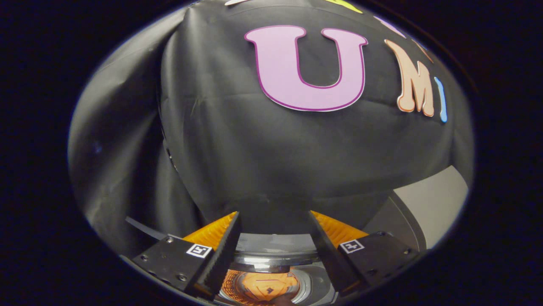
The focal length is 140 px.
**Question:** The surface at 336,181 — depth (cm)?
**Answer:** about 33.6 centimetres

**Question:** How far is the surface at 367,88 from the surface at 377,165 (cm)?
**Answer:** about 23.0 centimetres

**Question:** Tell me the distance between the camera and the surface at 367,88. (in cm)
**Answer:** about 20.6 centimetres

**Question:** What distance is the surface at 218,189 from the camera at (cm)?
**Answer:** about 34.8 centimetres

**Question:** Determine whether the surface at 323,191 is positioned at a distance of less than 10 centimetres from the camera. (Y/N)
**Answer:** N

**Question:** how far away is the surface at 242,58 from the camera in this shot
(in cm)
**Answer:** about 20.1 centimetres

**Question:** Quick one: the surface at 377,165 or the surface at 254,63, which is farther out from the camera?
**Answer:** the surface at 377,165

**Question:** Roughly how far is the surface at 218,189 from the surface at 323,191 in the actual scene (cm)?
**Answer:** about 28.8 centimetres

